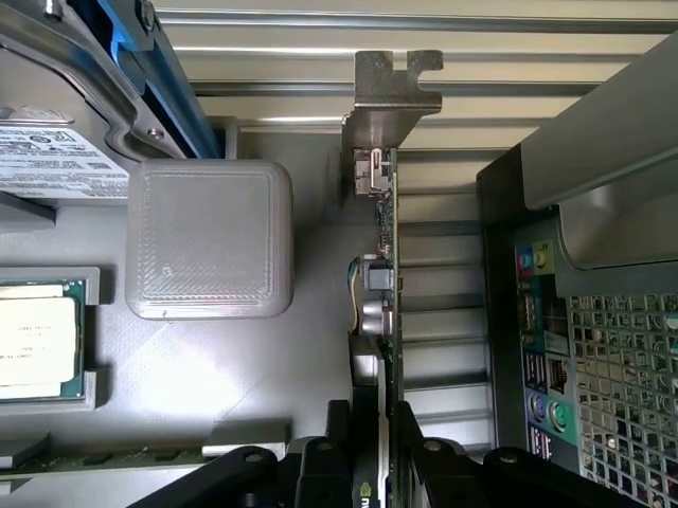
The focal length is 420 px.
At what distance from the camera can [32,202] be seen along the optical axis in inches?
7.22

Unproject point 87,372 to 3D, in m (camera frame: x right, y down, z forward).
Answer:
(-0.112, 0.050, 0.184)

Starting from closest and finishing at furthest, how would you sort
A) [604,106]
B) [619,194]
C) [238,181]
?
[238,181]
[604,106]
[619,194]

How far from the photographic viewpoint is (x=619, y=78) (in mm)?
120

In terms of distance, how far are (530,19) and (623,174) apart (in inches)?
6.80

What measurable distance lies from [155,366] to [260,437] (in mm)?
61

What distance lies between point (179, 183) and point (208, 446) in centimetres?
14.7

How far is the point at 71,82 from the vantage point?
0.290ft

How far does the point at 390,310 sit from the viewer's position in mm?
138

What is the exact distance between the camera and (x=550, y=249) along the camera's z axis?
0.18 metres

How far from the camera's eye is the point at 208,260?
0.227 feet

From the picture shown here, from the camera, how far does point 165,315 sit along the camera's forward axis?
0.07 m

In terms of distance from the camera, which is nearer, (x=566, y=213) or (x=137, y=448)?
(x=566, y=213)

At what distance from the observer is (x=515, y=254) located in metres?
0.21

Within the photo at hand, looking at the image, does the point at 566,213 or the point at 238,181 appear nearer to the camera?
the point at 238,181

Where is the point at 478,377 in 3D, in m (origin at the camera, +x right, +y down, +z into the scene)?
(0.074, 0.062, 0.219)

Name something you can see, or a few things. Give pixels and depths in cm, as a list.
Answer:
- gpu [380,287]: 13.4 cm
- CPU [37,339]: 18.1 cm
- grey tray [275,372]: 20.4 cm

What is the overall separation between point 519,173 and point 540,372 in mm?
90
